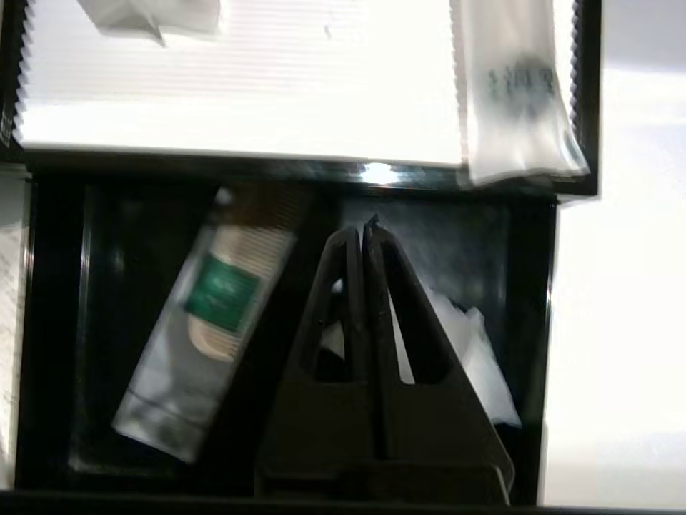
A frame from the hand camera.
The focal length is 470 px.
How far off is the surface at 597,160 from whoever took this picture (cm)? 16.6 cm.
Depth-wise, which is further back, the surface at 562,157 or the surface at 54,372? The surface at 54,372.
Is the surface at 46,91 at less than 40 cm from the camera? True or false? True.
How far into the scene is the surface at 33,399, counting from the camera (cm)? 17.9 cm.
